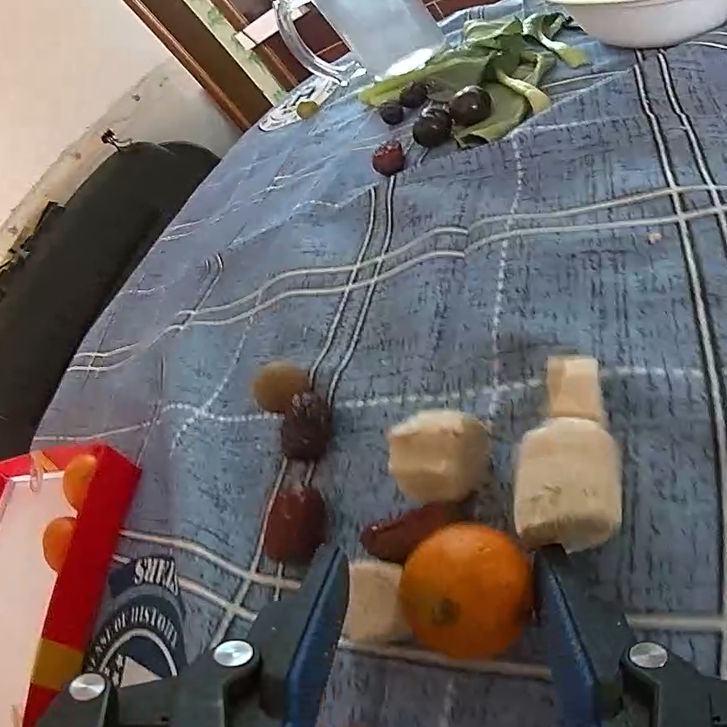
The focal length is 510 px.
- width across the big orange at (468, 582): 1.2 inches
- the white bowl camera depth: 8.2 inches
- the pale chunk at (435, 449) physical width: 1.1 inches
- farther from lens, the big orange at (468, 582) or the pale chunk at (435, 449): the pale chunk
